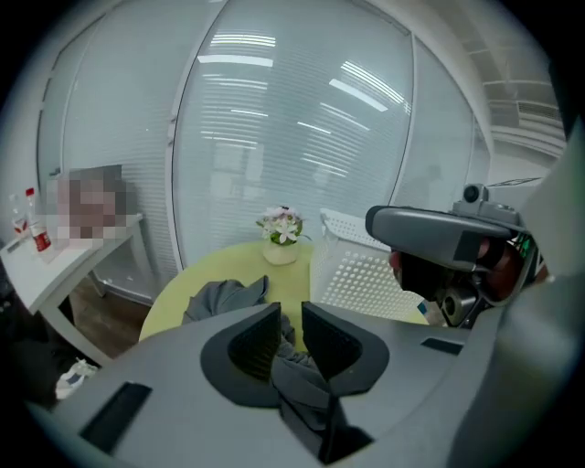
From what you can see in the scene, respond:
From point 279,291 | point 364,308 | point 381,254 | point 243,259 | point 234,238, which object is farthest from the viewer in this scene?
point 234,238

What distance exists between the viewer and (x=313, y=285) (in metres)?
0.334

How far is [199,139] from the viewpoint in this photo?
43.0 cm

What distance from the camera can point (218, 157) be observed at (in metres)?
0.483

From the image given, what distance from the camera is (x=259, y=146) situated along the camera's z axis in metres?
0.497

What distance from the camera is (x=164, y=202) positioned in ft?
1.594

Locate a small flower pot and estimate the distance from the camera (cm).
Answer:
[281, 240], 38.9 cm

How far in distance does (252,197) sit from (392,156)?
30.23 inches

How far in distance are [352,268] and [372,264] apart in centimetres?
4.2

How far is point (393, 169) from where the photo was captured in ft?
2.041

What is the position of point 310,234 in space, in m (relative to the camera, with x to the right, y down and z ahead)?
(0.101, -0.004, 0.723)

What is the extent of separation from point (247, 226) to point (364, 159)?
661 millimetres

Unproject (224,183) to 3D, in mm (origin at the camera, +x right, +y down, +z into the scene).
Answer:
(-284, -222, 534)

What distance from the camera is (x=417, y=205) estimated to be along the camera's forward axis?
0.743 metres

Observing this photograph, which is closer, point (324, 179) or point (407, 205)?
point (324, 179)

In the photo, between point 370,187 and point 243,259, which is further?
point 370,187

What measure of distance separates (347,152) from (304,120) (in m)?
0.242

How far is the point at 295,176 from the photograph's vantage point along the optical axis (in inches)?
22.79
